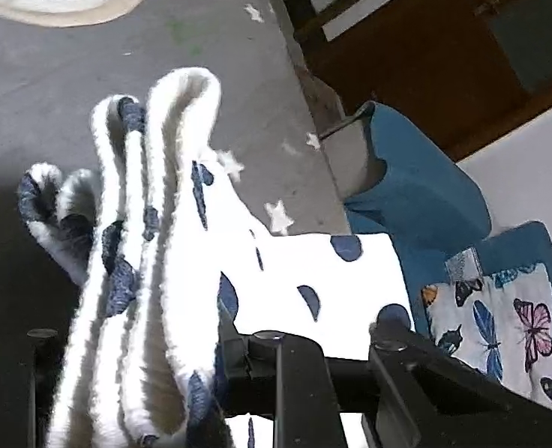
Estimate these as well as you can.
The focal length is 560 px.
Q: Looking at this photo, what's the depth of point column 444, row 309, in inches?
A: 58.4 inches
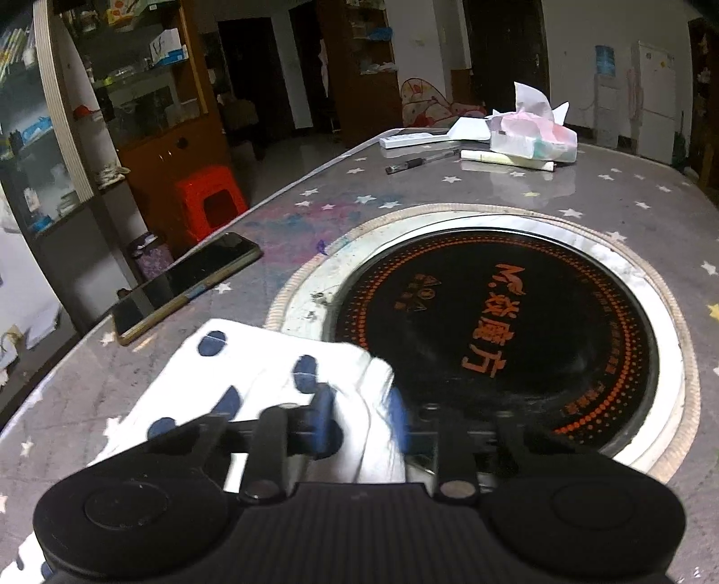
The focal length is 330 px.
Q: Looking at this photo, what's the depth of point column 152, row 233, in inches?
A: 60.5 inches
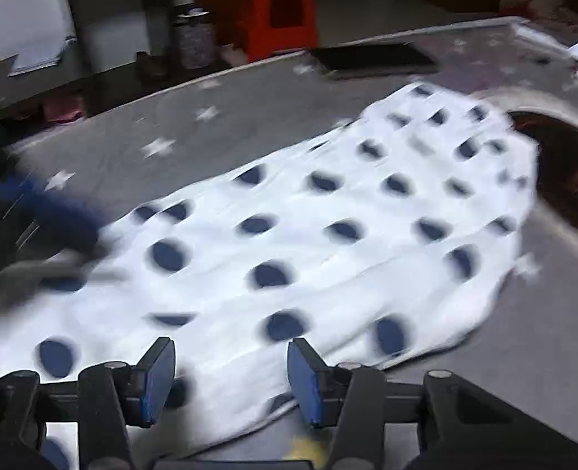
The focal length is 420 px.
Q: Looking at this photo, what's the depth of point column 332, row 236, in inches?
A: 10.1 inches
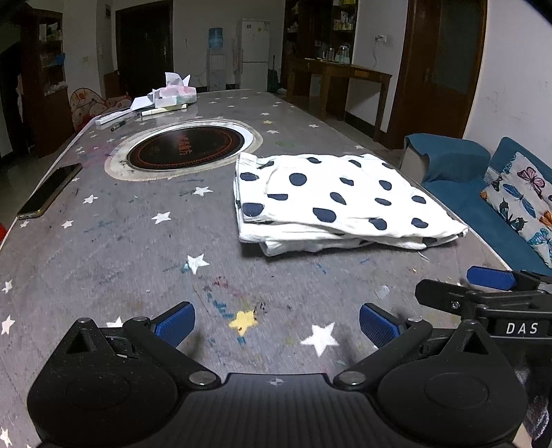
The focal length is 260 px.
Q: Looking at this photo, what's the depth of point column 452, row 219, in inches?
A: 10.4 inches
